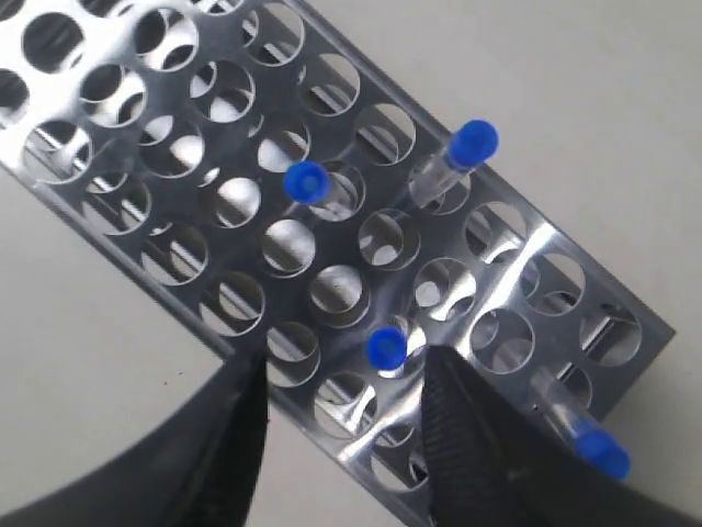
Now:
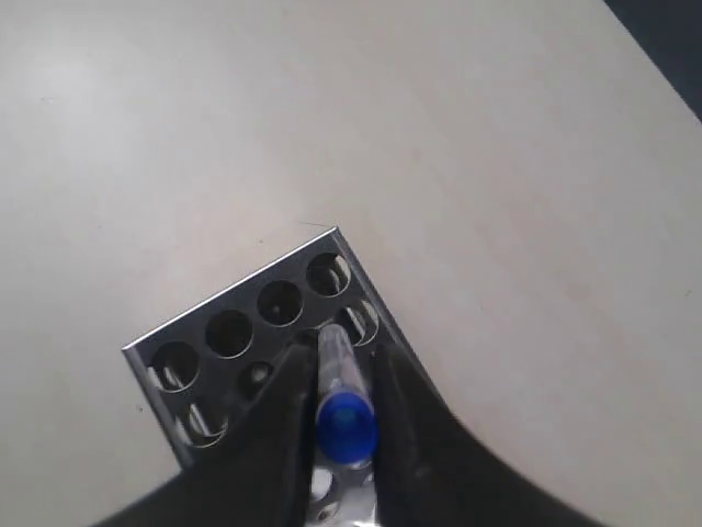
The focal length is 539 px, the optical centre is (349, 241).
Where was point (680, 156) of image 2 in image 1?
out of view
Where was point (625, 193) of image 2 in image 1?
out of view
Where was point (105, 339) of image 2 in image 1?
out of view
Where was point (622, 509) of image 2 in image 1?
[589, 132]
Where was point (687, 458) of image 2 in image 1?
[659, 55]
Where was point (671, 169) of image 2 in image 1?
out of view
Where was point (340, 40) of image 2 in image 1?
out of view
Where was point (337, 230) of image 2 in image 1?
out of view
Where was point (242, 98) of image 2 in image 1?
out of view
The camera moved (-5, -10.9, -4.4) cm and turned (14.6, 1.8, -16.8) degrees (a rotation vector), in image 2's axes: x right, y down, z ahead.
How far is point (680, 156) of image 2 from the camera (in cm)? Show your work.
Match in image 1: out of view, so can't triangulate
Depth ≈ 39.9 cm
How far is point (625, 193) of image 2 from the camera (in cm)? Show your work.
Match in image 1: out of view, so can't triangulate
Depth ≈ 38.6 cm
